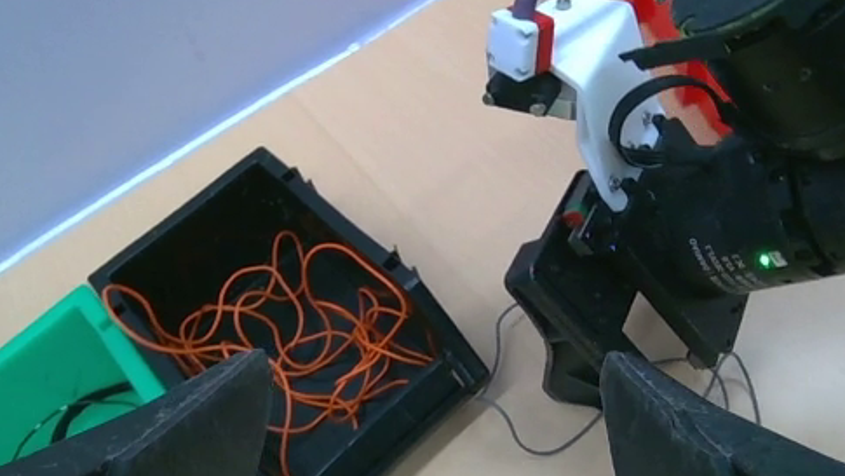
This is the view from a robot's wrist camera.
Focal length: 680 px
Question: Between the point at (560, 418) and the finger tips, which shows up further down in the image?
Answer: the point at (560, 418)

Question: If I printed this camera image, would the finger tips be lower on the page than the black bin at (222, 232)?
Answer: yes

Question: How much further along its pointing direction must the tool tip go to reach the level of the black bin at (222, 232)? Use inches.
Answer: about 7.5 inches

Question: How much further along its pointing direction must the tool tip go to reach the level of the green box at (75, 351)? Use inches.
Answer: about 4.9 inches

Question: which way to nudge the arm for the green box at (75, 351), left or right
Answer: left

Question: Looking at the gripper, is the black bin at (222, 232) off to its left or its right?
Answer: left

